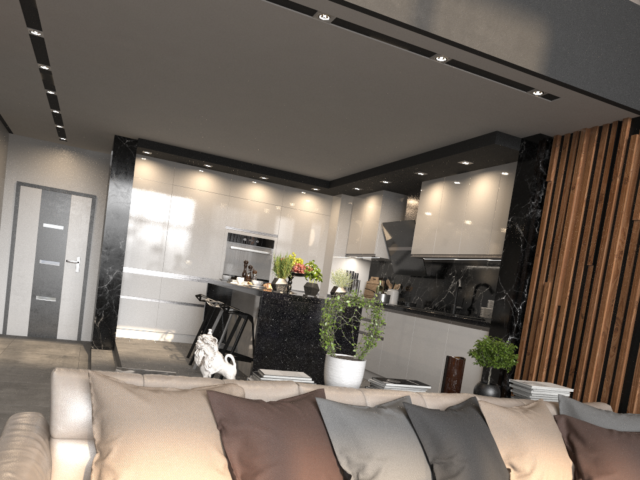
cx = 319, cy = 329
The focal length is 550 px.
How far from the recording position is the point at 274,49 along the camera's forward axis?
335 centimetres

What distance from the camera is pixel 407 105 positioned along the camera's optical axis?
401 centimetres

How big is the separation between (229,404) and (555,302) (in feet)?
9.65

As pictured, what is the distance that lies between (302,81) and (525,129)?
5.68 feet

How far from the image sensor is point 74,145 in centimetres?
738

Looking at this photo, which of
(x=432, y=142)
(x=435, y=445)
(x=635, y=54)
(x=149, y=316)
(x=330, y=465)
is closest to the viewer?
(x=330, y=465)

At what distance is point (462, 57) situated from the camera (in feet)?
10.2

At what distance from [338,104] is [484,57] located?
1382 mm

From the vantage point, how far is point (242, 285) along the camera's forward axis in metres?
5.03

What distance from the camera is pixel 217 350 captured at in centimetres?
256

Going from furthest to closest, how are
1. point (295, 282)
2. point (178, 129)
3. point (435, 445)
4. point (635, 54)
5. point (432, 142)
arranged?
1. point (295, 282)
2. point (178, 129)
3. point (432, 142)
4. point (635, 54)
5. point (435, 445)

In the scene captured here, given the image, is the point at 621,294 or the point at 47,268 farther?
the point at 47,268

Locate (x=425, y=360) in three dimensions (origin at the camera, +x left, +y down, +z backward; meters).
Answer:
(-1.03, 0.31, -5.32)

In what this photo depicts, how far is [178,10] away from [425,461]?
2.72 m

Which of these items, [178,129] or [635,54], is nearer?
[635,54]

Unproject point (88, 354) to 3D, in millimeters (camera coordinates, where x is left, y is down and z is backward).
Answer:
(2898, 313, -6846)

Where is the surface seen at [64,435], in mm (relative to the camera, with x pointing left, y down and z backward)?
(923, 385, -1972)

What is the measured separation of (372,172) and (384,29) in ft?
10.7

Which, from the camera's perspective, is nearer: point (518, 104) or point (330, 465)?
point (330, 465)

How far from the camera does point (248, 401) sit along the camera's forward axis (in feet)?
6.72

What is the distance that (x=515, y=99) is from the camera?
359cm

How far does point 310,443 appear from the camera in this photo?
6.72ft

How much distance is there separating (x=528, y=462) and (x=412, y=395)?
1.94ft
